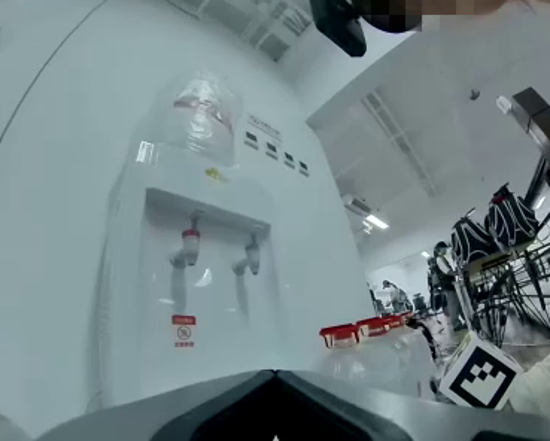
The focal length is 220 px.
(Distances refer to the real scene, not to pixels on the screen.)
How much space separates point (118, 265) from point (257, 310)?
0.24 m

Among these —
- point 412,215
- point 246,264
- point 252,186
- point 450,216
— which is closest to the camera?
point 246,264

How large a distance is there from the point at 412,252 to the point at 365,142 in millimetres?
3655

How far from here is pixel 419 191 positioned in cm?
562.6

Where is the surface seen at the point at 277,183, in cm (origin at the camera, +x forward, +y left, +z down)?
(114.4, -1.5, -18.5)

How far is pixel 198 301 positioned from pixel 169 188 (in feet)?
0.59

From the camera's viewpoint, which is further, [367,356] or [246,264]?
[367,356]

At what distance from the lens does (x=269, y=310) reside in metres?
0.39

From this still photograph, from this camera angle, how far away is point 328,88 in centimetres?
184.9

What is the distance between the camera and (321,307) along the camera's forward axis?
0.91 m

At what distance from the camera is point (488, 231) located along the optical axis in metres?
1.50

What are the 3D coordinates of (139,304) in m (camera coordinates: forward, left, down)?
(0.247, 0.173, 0.101)

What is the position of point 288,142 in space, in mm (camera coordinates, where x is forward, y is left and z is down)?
(1488, -86, -522)

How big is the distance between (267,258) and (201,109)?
426 millimetres

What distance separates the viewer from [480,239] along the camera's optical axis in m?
1.52

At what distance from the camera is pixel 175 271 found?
0.31 metres

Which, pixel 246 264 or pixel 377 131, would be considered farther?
pixel 377 131

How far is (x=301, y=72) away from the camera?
2.27 metres

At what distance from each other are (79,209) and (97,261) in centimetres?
14.5

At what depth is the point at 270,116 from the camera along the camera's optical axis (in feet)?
4.92

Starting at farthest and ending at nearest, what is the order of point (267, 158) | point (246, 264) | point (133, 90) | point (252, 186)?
point (267, 158) > point (133, 90) > point (252, 186) > point (246, 264)

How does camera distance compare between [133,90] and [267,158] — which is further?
[267,158]

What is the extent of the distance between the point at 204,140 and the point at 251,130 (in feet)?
2.51
